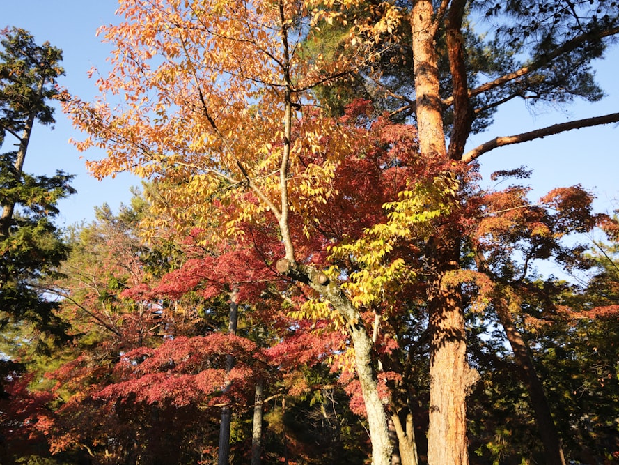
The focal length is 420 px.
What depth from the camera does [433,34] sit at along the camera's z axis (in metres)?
8.50

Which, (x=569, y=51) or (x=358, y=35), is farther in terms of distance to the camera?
(x=358, y=35)

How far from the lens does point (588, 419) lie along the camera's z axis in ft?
63.2

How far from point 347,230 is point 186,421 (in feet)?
29.0

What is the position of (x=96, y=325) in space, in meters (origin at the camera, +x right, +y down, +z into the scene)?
(-7.40, 3.24, 14.28)

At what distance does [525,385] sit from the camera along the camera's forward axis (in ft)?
39.4

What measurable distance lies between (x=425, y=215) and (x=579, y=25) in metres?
4.60

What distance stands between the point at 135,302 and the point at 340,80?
10.4m

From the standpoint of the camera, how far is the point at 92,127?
17.9 ft

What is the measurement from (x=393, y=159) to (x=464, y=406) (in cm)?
438

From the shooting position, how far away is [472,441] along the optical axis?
60.5 feet

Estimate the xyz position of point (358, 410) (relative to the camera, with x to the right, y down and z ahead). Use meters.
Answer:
(1.10, 4.05, 9.47)

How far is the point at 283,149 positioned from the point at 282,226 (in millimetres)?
1208

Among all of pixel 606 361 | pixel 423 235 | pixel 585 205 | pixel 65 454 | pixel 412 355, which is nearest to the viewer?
pixel 423 235

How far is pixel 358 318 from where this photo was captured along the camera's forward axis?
4.95m

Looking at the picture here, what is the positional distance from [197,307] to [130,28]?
1099 centimetres

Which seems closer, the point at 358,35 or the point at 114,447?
the point at 358,35

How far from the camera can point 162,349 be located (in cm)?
1042

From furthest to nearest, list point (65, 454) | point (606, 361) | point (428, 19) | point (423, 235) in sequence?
point (65, 454), point (606, 361), point (428, 19), point (423, 235)

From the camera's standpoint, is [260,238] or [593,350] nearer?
[260,238]

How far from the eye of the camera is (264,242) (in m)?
8.72

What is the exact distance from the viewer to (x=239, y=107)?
6.01 meters

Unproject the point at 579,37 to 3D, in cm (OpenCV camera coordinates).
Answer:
(435, -313, 679)
